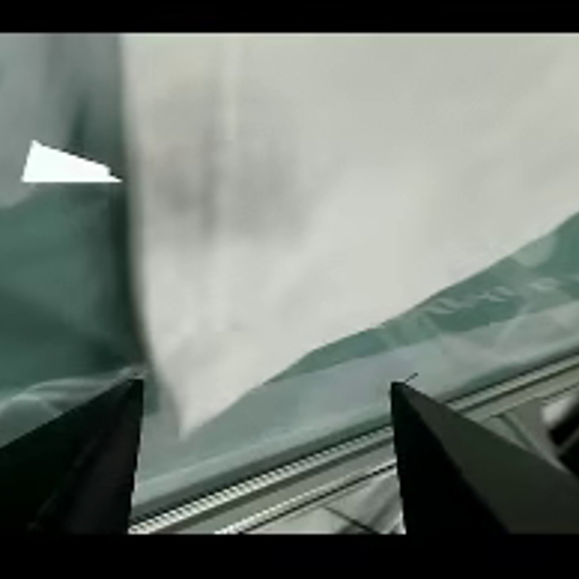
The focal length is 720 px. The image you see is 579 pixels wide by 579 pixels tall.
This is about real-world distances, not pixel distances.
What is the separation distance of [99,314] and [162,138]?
4.8cm

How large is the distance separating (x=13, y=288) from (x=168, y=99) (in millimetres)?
51

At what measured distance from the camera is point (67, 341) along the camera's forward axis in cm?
16.9

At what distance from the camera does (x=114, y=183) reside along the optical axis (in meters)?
0.14

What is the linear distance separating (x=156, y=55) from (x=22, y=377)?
0.274ft

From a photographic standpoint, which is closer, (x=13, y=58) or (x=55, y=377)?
(x=13, y=58)

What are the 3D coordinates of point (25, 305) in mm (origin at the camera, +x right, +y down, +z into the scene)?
(-57, 4, 154)

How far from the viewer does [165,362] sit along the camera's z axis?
0.20m

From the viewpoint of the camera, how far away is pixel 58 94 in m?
0.12

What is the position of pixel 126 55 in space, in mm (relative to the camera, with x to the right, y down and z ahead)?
(-29, -42, 127)

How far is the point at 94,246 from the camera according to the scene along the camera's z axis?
0.504 feet

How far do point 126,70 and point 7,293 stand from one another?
0.177 ft

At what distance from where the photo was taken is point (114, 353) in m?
0.18

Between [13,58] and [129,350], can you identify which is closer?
[13,58]

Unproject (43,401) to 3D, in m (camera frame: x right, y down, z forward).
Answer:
(-0.062, 0.028, 0.179)

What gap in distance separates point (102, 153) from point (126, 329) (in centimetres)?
5.4

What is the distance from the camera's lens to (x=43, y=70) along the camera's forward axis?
4.75 inches

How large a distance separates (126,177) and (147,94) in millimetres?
19

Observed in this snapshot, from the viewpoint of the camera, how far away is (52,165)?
5.27 inches

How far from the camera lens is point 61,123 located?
0.424ft
